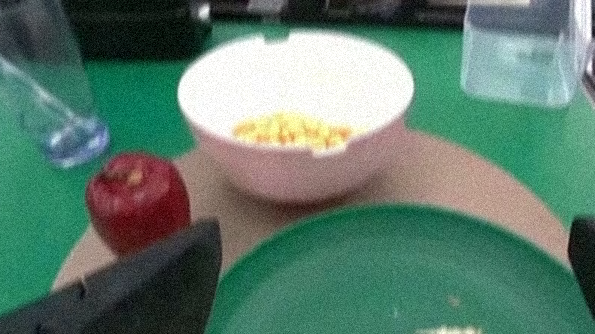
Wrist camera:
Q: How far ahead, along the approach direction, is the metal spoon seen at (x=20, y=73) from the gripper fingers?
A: 26.3 centimeters in the pointing direction.
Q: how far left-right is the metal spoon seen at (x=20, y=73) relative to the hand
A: I'd say 26.2 centimeters to the left.
